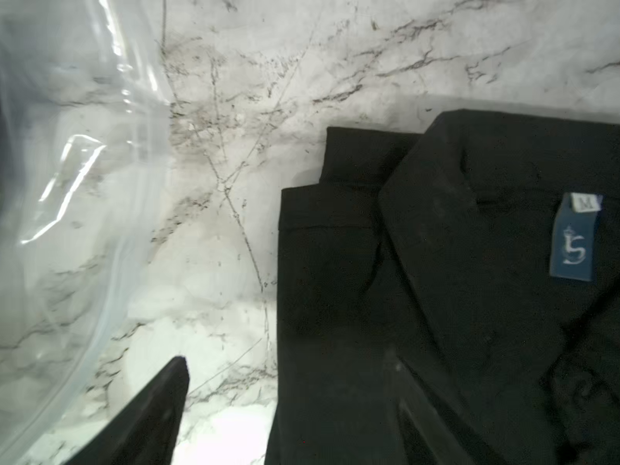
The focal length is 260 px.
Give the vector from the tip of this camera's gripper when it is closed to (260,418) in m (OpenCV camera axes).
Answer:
(-0.020, 0.050, 0.051)

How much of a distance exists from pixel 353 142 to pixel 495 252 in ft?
0.290

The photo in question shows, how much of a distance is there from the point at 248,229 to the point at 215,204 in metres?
0.026

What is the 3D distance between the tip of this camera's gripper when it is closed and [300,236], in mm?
63

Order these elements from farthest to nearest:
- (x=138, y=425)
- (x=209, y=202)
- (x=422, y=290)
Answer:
(x=209, y=202), (x=422, y=290), (x=138, y=425)

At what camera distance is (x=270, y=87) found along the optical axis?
0.162 m

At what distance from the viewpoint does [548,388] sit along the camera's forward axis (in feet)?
0.421

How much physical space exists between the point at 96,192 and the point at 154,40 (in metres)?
0.103

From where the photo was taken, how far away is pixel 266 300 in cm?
15.2

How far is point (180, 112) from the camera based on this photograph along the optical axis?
0.529 feet

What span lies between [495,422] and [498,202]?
0.316 ft

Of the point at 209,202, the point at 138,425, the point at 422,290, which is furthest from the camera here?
the point at 209,202

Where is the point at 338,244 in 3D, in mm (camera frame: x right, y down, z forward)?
(14, 5, 139)

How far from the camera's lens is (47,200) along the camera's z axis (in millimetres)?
157

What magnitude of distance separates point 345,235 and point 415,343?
0.061 metres

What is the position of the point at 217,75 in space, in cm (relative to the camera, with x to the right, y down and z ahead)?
(-6.1, -9.6, 16.3)

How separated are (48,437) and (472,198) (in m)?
0.273

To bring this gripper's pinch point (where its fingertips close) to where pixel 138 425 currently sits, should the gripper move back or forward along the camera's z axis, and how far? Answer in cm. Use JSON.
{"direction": "back", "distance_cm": 3.3}

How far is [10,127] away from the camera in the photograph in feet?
0.531

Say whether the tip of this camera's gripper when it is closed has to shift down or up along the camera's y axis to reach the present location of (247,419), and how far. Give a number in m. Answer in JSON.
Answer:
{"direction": "down", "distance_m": 0.051}

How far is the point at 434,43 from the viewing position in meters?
0.163

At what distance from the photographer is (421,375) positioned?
136mm

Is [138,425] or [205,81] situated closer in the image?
[138,425]

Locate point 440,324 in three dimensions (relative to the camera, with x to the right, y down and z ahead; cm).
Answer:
(6.2, 4.1, 13.4)

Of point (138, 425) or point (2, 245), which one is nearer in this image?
point (138, 425)

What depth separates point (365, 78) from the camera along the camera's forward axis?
0.161m

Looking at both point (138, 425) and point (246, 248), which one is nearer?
point (138, 425)
